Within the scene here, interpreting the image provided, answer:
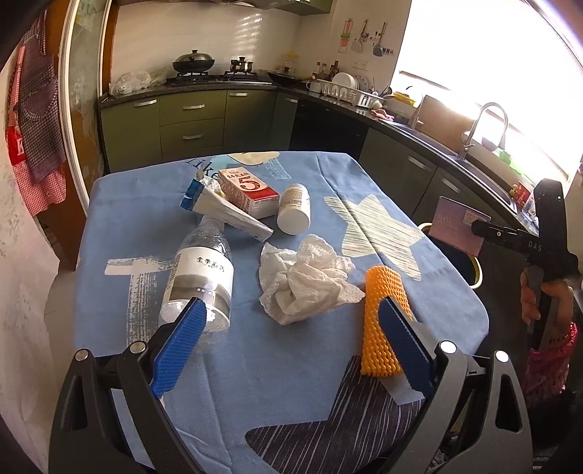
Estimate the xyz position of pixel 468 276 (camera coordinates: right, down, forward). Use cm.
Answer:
(49.4, 10.0, 46.7)

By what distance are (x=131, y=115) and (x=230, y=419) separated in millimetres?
1553

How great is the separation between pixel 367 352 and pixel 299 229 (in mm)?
191

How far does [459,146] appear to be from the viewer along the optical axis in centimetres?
95.3

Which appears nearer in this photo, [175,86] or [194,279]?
[194,279]

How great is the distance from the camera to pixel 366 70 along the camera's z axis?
50.85 inches

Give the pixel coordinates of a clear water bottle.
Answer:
(200, 269)

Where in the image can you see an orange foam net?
(375, 328)

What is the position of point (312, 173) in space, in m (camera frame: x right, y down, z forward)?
(0.052, -0.150, 0.488)

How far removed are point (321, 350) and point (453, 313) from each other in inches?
9.23

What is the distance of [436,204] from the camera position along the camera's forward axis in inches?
31.74

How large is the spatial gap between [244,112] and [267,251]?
150.2 centimetres

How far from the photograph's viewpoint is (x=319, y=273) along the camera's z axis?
9.55 inches

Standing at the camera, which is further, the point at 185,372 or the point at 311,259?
the point at 311,259

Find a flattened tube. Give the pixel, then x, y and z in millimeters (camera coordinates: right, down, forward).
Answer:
(225, 212), at (-80, -36, 273)

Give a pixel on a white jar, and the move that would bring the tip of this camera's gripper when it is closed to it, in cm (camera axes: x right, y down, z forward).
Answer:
[294, 213], offset (0.8, -7.2, 17.7)

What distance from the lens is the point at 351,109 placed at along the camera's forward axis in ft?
3.374

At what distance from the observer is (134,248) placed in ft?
0.847

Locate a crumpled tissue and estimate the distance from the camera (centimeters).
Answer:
[306,277], 24.2 centimeters

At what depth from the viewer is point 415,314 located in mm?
261

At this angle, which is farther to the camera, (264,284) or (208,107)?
(208,107)

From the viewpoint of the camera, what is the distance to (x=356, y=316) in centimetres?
25.1

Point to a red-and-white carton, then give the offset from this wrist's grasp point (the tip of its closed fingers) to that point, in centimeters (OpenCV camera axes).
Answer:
[247,193], offset (-6.0, -10.2, 18.7)
